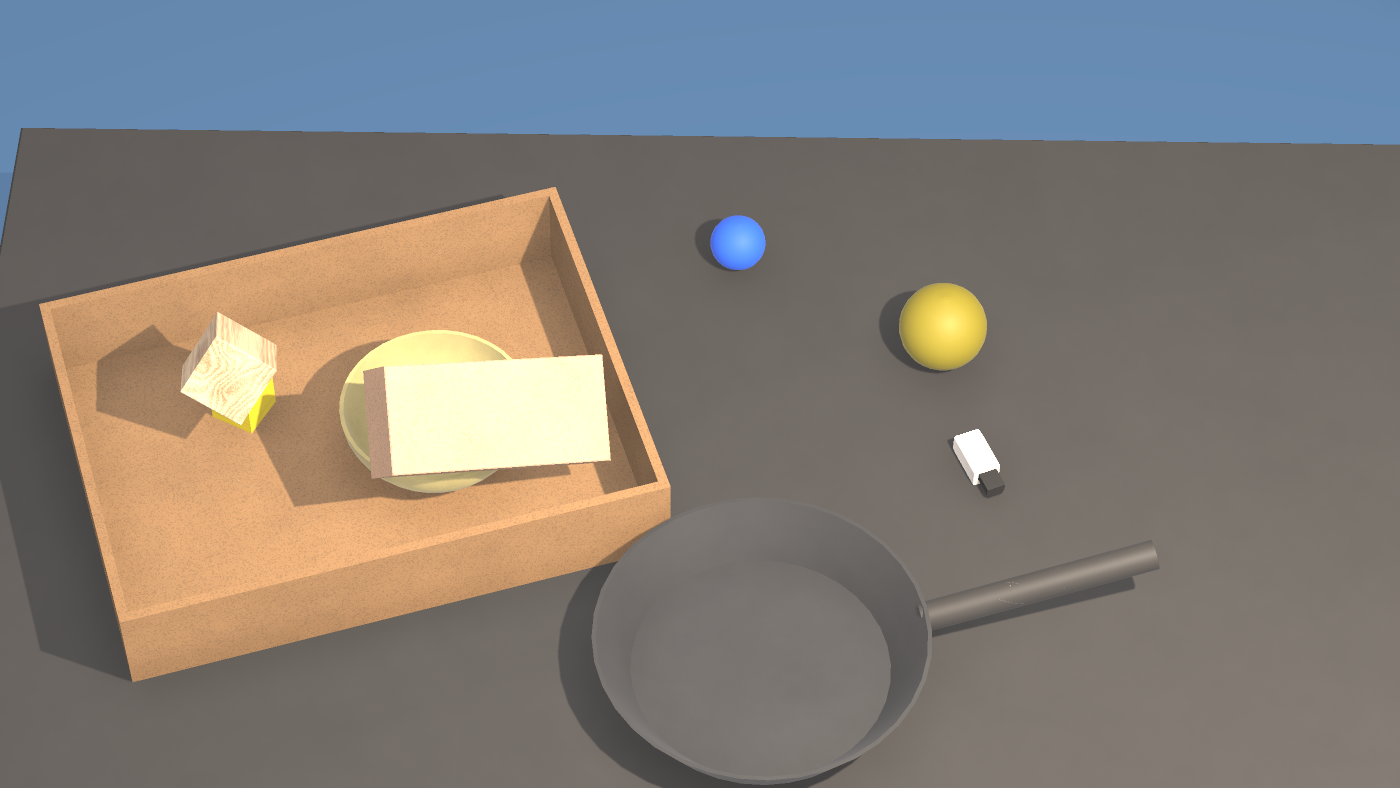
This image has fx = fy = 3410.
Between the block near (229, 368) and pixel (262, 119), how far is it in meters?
Roughly 1.52 m

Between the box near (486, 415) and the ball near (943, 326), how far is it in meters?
Roughly 0.36 m

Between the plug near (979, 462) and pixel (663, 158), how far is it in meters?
Roughly 0.40 m

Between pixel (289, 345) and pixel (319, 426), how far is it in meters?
Roughly 0.08 m

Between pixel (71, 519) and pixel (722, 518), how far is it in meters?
Roughly 0.48 m

